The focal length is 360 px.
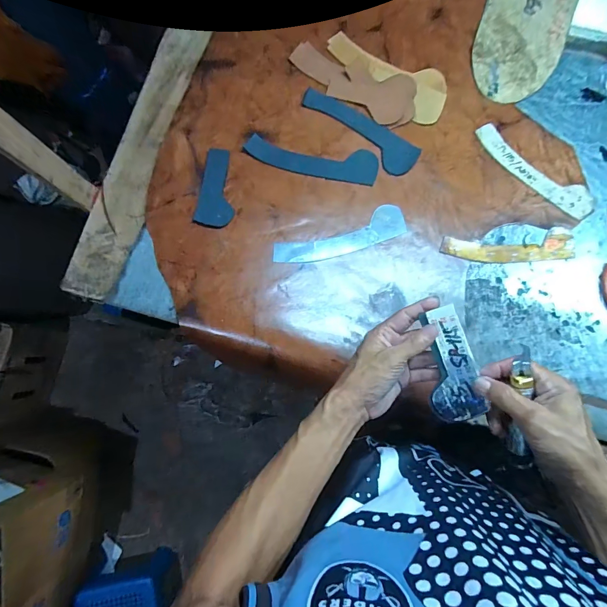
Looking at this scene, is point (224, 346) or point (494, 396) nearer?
point (494, 396)

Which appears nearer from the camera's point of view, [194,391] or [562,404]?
[562,404]

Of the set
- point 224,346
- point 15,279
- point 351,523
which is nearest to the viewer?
point 351,523

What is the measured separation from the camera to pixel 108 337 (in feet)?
4.323

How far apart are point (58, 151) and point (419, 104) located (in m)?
1.303

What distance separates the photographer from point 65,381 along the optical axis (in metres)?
1.288

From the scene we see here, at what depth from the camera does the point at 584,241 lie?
534mm

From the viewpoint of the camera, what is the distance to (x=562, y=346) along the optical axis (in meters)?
0.497

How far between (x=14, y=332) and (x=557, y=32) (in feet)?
5.142

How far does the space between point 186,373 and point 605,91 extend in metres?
1.351

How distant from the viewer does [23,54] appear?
1.007 meters

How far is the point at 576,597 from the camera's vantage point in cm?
24.2

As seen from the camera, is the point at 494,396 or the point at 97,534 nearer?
the point at 494,396

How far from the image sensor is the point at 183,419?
1349 millimetres

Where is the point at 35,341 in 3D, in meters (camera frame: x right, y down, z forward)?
(-0.915, 0.131, 1.225)

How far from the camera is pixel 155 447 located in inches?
52.63

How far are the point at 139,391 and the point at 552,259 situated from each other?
131.6cm

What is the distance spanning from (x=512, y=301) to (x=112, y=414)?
1342mm

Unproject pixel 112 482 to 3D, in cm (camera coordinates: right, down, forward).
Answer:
(-68.8, 64.6, 129.3)

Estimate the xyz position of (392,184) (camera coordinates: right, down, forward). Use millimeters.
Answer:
(135, -181, 548)

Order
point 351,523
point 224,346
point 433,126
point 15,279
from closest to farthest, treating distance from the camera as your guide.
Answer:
1. point 351,523
2. point 224,346
3. point 433,126
4. point 15,279

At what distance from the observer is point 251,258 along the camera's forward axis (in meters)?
0.525

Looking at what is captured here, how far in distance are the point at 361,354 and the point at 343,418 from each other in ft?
0.221
